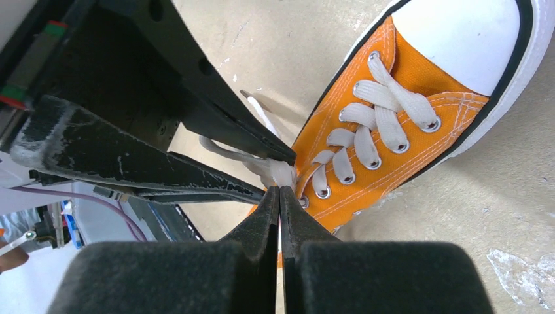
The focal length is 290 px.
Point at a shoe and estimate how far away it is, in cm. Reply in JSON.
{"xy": [434, 74], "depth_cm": 12.9}
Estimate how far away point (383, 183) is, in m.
0.157
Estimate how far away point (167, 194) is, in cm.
16.4
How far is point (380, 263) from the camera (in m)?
0.033
